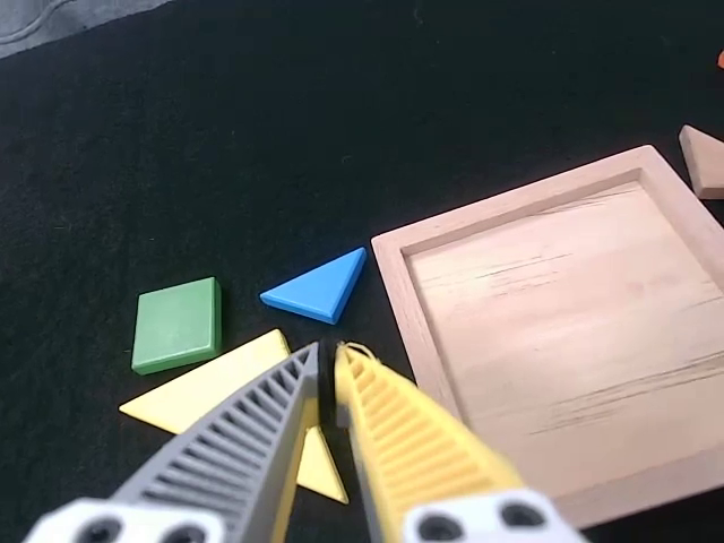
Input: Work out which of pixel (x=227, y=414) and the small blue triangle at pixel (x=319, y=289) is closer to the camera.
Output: Pixel (x=227, y=414)
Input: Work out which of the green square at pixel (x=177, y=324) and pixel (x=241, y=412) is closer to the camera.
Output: Pixel (x=241, y=412)
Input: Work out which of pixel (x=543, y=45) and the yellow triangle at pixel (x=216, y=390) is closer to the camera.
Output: The yellow triangle at pixel (x=216, y=390)
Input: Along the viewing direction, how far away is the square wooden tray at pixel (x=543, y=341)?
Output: 17.7 cm
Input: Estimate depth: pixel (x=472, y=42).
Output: 26.9 cm
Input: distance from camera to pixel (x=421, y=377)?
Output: 17.7 cm
